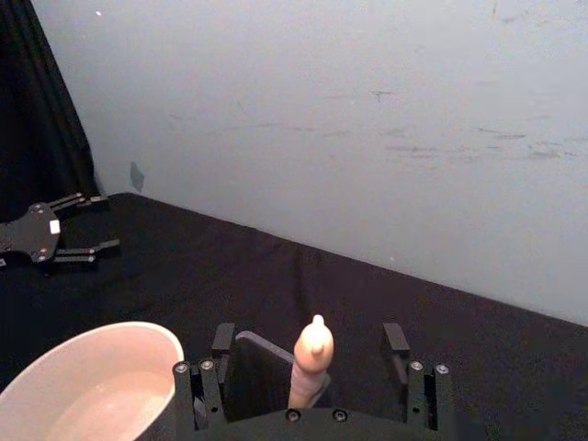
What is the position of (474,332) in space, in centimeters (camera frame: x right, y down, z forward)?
(18.4, 11.2, 36.2)

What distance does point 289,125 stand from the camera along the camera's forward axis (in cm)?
48.6

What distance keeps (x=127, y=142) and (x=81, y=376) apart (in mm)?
606

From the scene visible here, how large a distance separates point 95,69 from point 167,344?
693mm

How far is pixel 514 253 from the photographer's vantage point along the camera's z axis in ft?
1.208

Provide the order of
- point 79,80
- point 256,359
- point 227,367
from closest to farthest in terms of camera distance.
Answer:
point 227,367 → point 256,359 → point 79,80

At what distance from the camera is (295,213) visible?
0.550 m

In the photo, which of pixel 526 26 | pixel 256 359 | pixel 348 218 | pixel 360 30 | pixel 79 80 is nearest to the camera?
pixel 256 359

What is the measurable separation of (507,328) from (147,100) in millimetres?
669

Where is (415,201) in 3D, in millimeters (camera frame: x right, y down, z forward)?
(142, -22, 416)

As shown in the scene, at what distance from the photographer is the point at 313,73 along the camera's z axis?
42.9cm

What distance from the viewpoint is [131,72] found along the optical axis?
2.193 feet

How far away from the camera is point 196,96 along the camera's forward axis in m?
0.582

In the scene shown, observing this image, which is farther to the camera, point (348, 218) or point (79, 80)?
point (79, 80)

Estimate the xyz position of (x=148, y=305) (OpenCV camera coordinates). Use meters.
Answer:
(-0.187, 0.110, 0.468)

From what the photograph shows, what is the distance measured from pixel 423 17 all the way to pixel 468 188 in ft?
0.561

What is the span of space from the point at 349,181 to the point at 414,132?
107 millimetres

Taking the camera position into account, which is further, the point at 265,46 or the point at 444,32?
the point at 265,46

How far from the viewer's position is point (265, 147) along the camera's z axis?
533 millimetres

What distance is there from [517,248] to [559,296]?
0.061m

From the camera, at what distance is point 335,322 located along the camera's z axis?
40.7 cm

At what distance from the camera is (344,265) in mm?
483

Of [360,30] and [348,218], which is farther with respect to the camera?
[348,218]
